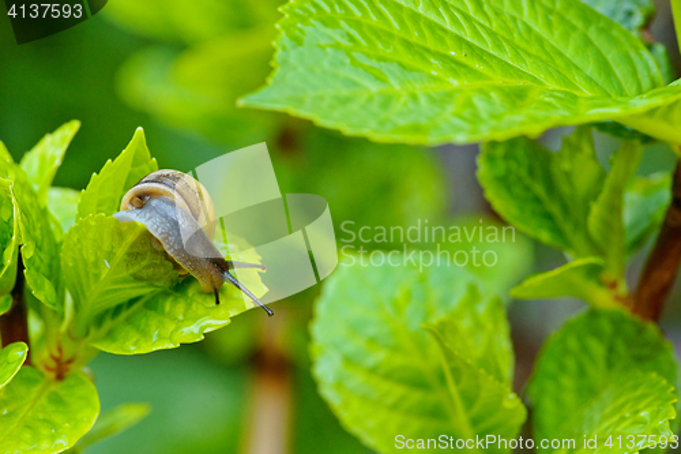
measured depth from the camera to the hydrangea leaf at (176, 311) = 17 cm.
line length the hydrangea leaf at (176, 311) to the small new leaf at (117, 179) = 3 cm.
